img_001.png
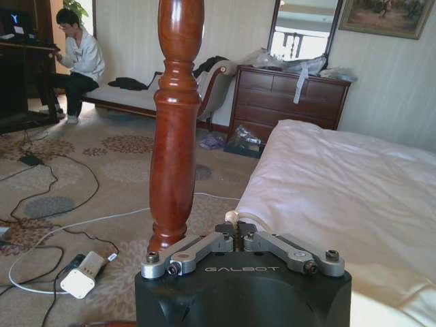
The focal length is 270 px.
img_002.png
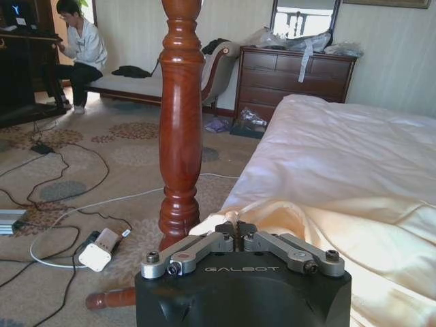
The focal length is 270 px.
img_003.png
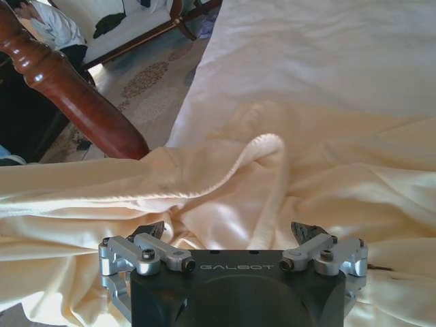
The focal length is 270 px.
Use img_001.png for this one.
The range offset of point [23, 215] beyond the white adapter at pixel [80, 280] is 1.4 ft.
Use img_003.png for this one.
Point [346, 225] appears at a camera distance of 0.8 ft.
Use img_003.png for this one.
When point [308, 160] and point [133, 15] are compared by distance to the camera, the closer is point [308, 160].
